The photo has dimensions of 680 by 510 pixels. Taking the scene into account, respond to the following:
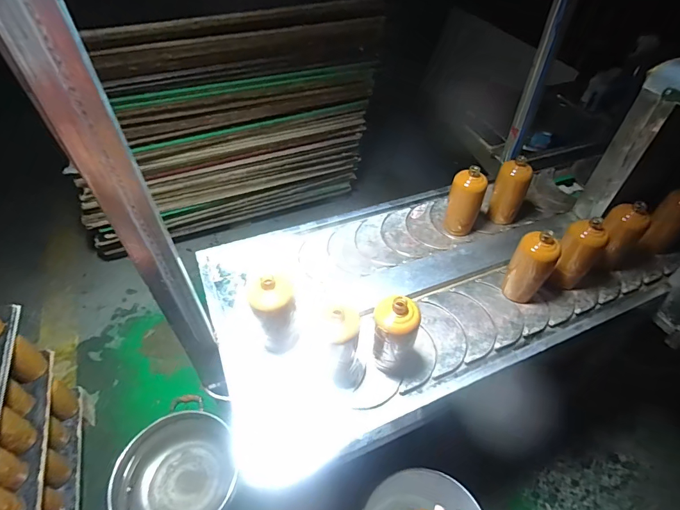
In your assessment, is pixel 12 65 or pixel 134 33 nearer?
pixel 12 65

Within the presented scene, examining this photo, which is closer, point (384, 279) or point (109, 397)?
point (384, 279)

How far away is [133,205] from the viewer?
530 millimetres

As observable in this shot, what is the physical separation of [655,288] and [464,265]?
451 mm

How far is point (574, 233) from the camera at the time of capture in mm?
830

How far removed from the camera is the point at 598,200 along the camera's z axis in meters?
0.984

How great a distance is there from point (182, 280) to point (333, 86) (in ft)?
4.111

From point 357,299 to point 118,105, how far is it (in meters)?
1.075

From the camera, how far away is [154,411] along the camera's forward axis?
1.400m

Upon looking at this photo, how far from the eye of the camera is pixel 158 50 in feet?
4.265

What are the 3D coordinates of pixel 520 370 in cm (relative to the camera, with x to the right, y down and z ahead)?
(60.8, 38.5, 129.1)

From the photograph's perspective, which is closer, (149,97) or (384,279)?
(384,279)

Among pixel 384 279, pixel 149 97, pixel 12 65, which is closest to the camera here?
pixel 12 65

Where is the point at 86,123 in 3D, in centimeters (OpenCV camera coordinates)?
(-27.3, -14.3, 44.4)

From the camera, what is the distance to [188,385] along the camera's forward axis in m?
1.444

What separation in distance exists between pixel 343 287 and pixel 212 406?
2.000 ft

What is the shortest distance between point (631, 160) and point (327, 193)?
1390mm

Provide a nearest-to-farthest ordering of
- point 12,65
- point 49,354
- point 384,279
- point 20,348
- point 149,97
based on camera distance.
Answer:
1. point 12,65
2. point 384,279
3. point 20,348
4. point 49,354
5. point 149,97

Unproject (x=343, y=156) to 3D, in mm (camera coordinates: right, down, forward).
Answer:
(24, -478, 1917)

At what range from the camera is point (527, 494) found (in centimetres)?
120.4

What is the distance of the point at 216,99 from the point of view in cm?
151.2

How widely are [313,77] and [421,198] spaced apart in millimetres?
781

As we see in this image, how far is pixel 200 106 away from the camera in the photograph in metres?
1.505
